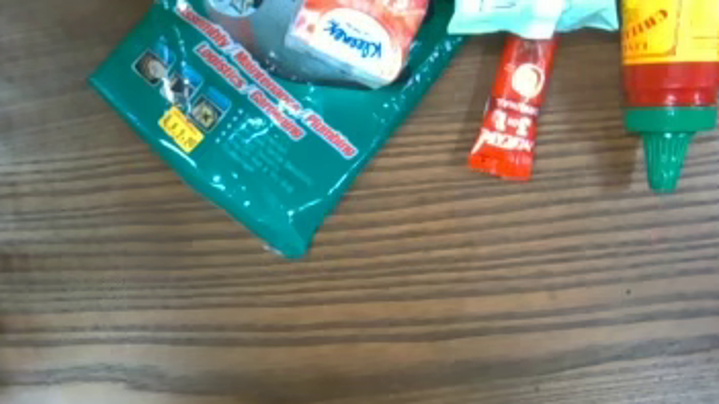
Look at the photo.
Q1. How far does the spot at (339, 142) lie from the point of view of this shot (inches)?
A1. Approximately 13.6 in

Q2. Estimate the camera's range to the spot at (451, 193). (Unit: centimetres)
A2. Approximately 37.2 cm

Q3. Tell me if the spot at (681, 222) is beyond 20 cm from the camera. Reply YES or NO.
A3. YES

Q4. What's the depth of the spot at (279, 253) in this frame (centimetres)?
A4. Approximately 35.7 cm

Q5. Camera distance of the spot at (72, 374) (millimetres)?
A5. Approximately 343 mm

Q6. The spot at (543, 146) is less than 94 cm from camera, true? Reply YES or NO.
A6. YES

